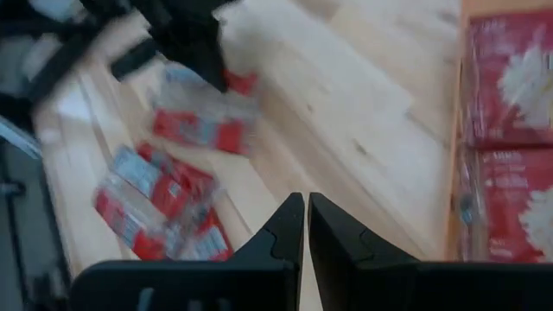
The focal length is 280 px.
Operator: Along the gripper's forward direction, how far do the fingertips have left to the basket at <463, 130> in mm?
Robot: I'd say 117 mm.
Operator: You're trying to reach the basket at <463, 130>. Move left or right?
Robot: Right, I think.
